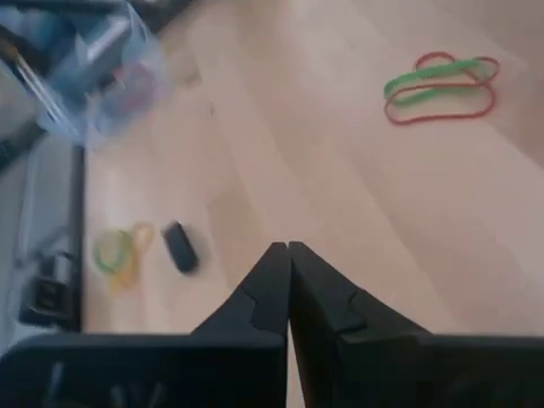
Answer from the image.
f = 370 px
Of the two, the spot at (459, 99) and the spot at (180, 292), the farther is the spot at (180, 292).
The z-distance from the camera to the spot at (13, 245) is two hundred twenty-three centimetres.
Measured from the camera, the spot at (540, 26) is twenty-eight centimetres away.
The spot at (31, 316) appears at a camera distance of thirty-six centimetres.
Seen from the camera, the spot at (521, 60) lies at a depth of twenty-seven centimetres.
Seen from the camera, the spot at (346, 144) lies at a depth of thirty-two centimetres.
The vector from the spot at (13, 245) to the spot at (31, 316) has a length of two hundred thirty-three centimetres.
